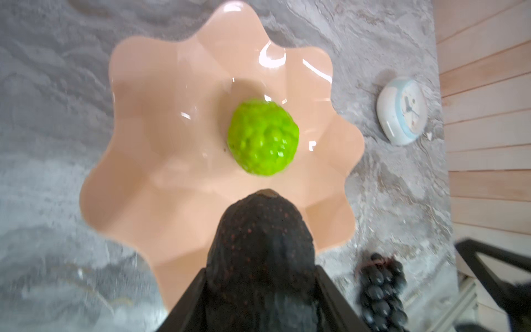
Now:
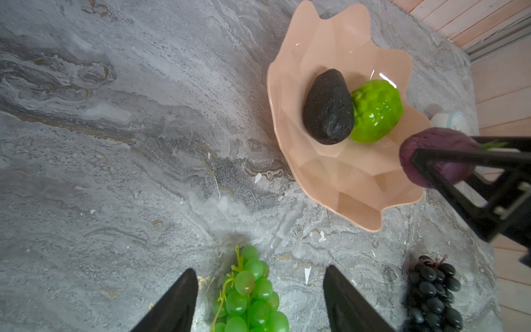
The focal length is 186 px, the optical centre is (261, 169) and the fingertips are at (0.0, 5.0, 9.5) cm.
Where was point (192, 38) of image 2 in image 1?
out of view
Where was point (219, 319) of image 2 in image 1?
out of view
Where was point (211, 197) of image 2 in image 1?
[100, 318]
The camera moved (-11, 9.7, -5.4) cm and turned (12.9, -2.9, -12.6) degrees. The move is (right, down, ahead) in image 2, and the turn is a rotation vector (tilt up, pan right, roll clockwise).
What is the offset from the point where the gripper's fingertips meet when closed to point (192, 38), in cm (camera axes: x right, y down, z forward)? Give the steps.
In image 1: out of view, so can't triangulate
Depth: about 21.1 cm
Right of the camera: about -7.8 cm
Down from the camera: about -13.9 cm
Offset = (right, down, depth) - fingertips = (-7.8, -13.9, 21.1) - (0.0, 5.0, 9.5) = (-7.8, -18.9, 11.6) cm
Would closing now pinch that exact spot? no
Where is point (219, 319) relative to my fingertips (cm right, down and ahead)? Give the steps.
In image 1: out of view, so can't triangulate
Depth: about 16.9 cm
Right of the camera: about -3.8 cm
Down from the camera: about 12.8 cm
Offset = (right, down, depth) - fingertips = (-3.8, 12.8, 16.9) - (0.0, 5.0, 9.5) = (-3.8, 7.8, 7.4) cm
Would closing now pinch that exact spot? no
